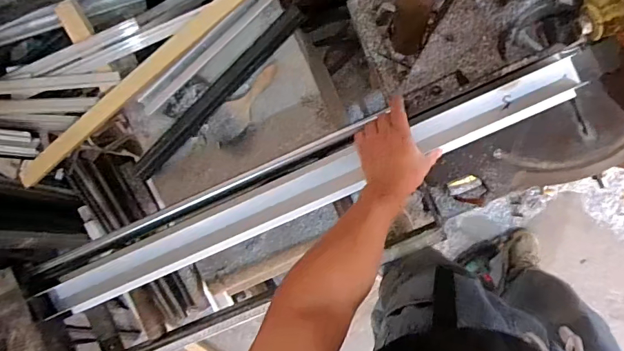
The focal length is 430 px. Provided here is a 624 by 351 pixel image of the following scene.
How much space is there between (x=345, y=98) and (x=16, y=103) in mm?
852

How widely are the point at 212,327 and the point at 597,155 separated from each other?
767 mm

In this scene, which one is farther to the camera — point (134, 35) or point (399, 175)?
point (134, 35)

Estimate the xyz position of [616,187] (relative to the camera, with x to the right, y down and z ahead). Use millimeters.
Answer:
(962, 39, 1273)

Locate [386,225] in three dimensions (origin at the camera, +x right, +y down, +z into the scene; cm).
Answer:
(9.9, 6.6, 55.6)

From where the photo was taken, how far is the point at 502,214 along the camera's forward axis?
1336mm

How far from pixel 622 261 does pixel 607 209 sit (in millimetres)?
179

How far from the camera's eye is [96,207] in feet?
4.765

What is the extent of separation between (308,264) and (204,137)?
50.7cm

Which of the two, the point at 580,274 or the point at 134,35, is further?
the point at 580,274

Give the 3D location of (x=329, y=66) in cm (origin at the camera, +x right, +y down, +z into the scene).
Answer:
(5.9, -35.1, 137.5)

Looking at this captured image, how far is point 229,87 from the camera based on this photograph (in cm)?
87.5

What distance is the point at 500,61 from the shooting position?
68.8 centimetres

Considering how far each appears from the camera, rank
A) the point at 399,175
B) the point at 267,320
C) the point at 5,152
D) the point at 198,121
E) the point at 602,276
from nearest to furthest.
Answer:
the point at 267,320
the point at 399,175
the point at 198,121
the point at 5,152
the point at 602,276

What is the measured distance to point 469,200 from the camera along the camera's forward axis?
31.91 inches

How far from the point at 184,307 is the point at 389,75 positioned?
1.039 metres

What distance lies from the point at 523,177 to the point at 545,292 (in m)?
0.300

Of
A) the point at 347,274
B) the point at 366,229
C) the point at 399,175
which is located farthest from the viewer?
the point at 399,175

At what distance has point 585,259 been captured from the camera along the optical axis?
1327mm

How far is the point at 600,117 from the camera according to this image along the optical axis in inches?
27.95

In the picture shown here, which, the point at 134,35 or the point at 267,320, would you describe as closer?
the point at 267,320

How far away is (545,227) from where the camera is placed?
4.348ft

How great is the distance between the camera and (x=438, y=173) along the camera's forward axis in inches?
29.12
